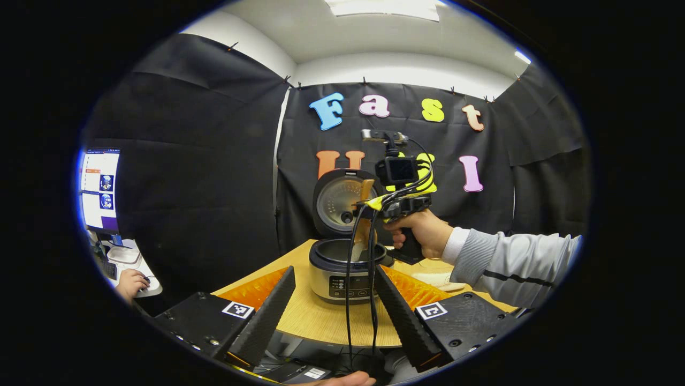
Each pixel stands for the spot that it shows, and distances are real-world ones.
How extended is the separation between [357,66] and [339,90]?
426 mm

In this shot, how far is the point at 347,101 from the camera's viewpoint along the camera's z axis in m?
1.125

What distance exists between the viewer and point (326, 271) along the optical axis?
1.130 feet

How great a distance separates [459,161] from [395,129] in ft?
1.740

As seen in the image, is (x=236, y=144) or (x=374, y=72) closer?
(x=236, y=144)

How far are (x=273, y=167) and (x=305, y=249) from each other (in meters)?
0.673

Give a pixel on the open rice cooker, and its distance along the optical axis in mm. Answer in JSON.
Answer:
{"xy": [329, 269], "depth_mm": 345}

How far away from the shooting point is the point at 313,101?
1.151 m

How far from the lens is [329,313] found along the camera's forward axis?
0.321m

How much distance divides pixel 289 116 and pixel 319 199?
3.307ft

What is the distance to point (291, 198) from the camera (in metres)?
1.142

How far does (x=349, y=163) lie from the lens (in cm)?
112.1

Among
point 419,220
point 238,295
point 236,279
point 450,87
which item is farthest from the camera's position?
point 450,87

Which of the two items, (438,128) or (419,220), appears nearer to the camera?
(419,220)

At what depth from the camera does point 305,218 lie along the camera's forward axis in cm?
113.7

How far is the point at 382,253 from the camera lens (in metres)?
0.425

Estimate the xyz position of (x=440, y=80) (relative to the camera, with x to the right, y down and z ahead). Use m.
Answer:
(0.922, -1.215, 1.031)

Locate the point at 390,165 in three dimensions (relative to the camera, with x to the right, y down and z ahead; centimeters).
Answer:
(8.8, -6.0, 29.1)
